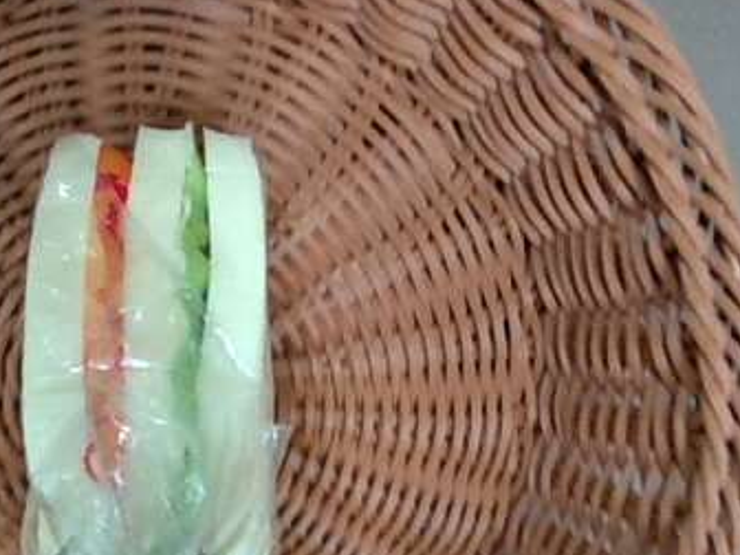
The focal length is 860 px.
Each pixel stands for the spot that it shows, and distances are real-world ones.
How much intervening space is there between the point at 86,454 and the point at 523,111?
4.89 inches

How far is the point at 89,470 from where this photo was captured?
0.159 metres

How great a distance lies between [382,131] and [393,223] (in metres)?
0.024

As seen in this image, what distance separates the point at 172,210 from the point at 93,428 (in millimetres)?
52

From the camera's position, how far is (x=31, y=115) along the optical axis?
0.709 feet

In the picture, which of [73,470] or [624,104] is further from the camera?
[624,104]

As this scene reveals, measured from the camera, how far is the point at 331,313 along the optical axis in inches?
8.95

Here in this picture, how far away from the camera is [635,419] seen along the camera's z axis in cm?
21.2

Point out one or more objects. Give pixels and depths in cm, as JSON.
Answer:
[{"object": "sandwich", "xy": [142, 459], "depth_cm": 16.0}]

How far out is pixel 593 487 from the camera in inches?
8.76

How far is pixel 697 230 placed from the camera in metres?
0.189

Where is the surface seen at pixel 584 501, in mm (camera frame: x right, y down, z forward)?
(55, 58, 224)

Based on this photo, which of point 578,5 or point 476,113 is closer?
point 578,5

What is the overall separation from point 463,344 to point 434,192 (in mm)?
41

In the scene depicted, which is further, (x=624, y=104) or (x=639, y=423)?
(x=639, y=423)

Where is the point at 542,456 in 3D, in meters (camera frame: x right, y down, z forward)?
(0.047, 0.049, 0.238)

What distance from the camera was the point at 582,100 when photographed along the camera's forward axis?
0.630 ft

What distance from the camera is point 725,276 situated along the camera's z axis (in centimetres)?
19.1
